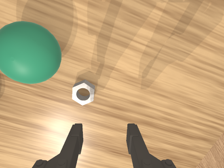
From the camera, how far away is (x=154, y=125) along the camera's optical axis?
0.202m

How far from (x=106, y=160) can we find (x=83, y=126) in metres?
0.073

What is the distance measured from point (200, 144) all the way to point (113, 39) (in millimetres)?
209

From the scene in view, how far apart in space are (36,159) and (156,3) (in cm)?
26.7

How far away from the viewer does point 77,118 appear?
0.190 m

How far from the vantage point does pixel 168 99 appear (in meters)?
0.190

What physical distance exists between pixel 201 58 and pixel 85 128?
176 mm

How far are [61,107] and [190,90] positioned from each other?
17.2cm

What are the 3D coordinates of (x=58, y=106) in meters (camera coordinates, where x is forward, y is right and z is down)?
(0.183, -0.072, 0.030)

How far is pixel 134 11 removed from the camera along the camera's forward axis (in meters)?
0.152

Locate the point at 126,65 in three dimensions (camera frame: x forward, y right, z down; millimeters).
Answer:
(171, 17, -22)

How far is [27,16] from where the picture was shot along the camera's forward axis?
0.147m

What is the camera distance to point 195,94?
19.0 centimetres

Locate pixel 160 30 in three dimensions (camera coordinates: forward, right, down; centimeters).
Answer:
(16.1, 5.4, -5.9)

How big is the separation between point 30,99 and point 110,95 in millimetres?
103

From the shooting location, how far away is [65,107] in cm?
18.4

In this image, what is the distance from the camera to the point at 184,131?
209 mm

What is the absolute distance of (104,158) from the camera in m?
0.217
